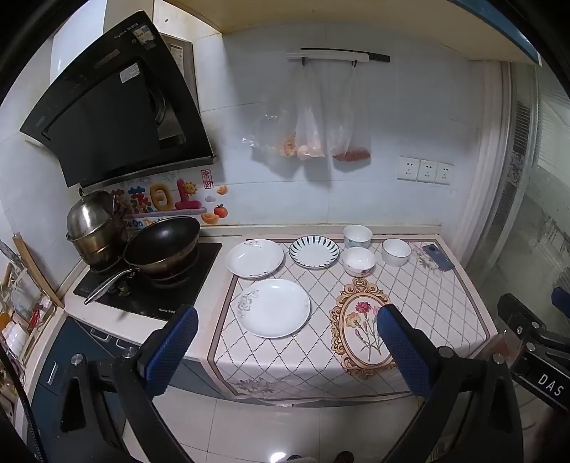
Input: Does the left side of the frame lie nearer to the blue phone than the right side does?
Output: No.
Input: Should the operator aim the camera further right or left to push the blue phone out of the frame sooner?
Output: Left.
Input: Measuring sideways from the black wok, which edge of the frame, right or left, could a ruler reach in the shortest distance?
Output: Left.
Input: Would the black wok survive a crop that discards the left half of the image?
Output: No.
